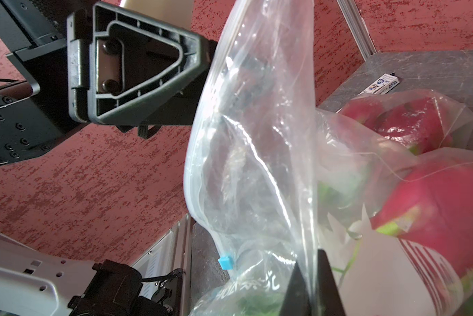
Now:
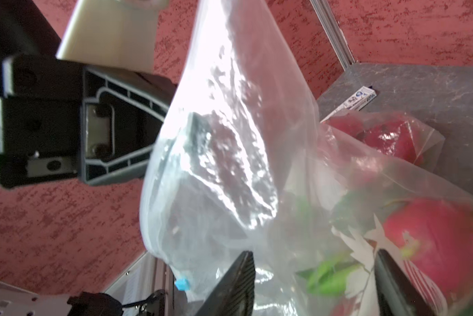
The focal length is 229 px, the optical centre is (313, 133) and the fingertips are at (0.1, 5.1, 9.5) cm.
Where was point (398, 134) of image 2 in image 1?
[424, 111]
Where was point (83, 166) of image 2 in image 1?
[94, 103]
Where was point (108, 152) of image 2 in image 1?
[118, 87]
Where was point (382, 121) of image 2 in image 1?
[407, 99]
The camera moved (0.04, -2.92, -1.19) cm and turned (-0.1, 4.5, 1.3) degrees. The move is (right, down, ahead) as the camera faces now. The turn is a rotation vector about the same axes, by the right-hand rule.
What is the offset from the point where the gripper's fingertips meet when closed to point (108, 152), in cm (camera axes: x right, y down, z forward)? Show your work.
Same point in image 1: (118, 87)
Lens distortion: small, but non-square pixels can throw off triangulation
Estimated depth ≈ 13.5 cm
Right of the camera = (x - centre x) × depth / focal length = (108 - 313) × 13.5 / 229 = -12.1 cm
Down from the camera = (y - centre y) × depth / focal length = (152 - 133) × 13.5 / 229 = 1.1 cm
From the fingertips = (right, down, depth) - fingertips = (-12.1, 1.1, 13.5) - (0.1, 5.1, 9.5) = (-12.2, -4.0, 4.0) cm
If I closed now, would that point be between the fingertips? no
